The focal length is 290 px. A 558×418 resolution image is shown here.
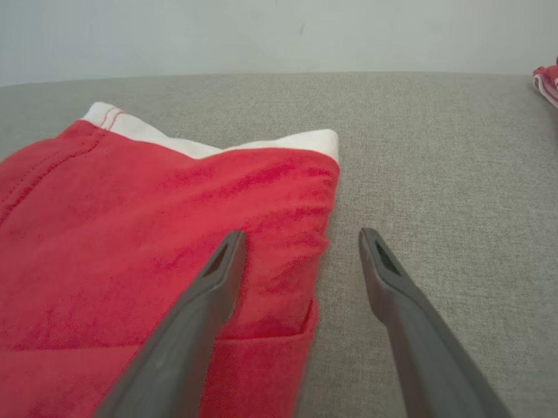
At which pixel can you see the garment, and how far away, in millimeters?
[143,233], 133 millimeters

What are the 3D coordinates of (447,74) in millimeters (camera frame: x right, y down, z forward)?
(172, -138, 280)

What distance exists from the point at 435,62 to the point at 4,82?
813 mm

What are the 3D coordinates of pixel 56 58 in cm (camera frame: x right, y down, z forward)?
(-40.0, -27.1, 56.4)

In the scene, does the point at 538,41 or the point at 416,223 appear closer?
the point at 416,223

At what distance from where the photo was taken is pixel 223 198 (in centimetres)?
13.7

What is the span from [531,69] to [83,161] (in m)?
0.54

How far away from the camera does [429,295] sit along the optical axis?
126 mm

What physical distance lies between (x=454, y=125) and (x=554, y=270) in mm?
129

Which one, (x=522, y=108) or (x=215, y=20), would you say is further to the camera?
(x=215, y=20)

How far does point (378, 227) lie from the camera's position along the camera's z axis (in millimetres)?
155

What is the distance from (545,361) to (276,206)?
0.13 m

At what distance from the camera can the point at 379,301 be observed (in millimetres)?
84

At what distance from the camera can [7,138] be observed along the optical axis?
307mm

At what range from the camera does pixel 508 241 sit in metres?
0.14

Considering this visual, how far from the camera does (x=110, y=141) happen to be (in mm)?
168

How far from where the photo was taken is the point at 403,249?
0.14 meters

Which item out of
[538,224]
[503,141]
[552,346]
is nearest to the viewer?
[552,346]
